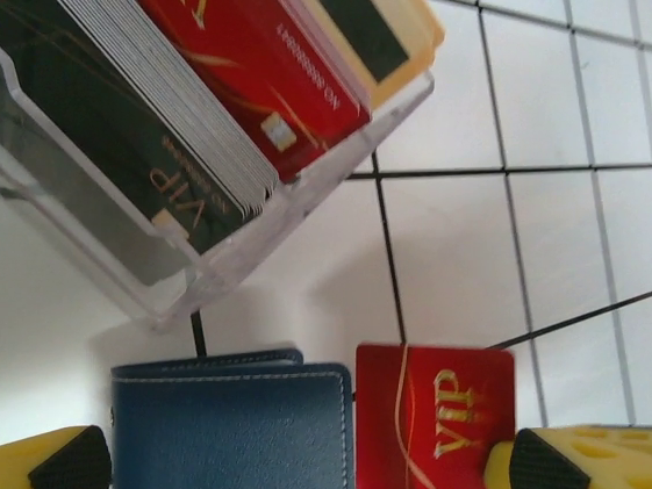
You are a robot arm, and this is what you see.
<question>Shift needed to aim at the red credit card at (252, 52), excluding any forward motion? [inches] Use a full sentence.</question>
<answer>Getting the TCP in line with the red credit card at (252, 52) takes 0.7 inches to the left and 2.9 inches up.</answer>
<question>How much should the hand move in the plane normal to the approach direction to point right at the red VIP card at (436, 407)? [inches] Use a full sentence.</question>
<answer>The alignment correction needed for the red VIP card at (436, 407) in gripper coordinates is 1.7 inches to the right and 1.3 inches down.</answer>
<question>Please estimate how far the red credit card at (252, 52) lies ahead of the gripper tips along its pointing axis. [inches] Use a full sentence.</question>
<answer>Only counting the approach direction, the red credit card at (252, 52) is forward of the fingertip plane by 3.2 inches.</answer>
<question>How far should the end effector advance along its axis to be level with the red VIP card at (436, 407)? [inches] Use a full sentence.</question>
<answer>Depth-wise, along the approach, the red VIP card at (436, 407) lies in front of the fingers by 2.0 inches.</answer>
